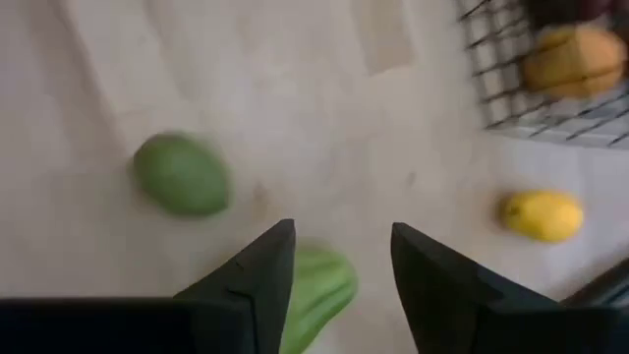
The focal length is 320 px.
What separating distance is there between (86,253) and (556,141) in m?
0.428

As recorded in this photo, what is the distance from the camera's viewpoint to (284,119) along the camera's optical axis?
237 mm

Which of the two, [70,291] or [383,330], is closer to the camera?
[70,291]

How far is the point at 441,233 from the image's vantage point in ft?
0.944

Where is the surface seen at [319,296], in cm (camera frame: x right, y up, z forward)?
(0.2, -7.5, 20.3)

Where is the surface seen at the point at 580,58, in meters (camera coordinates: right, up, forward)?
(0.218, 0.100, 0.261)

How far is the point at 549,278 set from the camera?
335 millimetres

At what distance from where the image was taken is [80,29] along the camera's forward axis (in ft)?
0.637

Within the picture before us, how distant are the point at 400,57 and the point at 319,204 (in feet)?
0.462

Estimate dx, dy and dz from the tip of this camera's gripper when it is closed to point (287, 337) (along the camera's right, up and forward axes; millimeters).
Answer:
(-28, -78, 85)

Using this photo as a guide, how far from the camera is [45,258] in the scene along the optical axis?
0.193 meters

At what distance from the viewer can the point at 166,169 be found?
6.88 inches

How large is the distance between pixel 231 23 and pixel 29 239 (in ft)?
0.615

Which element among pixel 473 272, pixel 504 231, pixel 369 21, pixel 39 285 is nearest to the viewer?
pixel 473 272

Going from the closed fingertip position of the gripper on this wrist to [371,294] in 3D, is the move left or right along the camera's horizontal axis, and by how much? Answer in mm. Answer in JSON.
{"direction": "right", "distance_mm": 35}

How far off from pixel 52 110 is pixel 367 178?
0.217m

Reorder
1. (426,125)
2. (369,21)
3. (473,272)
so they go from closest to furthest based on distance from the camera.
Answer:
(473,272) < (369,21) < (426,125)

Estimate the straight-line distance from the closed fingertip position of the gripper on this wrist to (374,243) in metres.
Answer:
0.165

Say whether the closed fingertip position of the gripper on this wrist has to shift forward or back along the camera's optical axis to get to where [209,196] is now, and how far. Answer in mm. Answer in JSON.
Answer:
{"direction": "forward", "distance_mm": 79}

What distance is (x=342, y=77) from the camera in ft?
0.824

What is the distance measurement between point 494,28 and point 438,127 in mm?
115

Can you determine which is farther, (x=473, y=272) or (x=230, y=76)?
(x=230, y=76)

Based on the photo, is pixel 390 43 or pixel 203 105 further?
pixel 390 43

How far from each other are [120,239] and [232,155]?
0.296ft

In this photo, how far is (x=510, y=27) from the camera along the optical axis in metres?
0.304

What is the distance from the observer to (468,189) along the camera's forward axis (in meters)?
0.296

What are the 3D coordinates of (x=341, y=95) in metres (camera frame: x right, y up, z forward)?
(0.020, 0.066, 0.251)
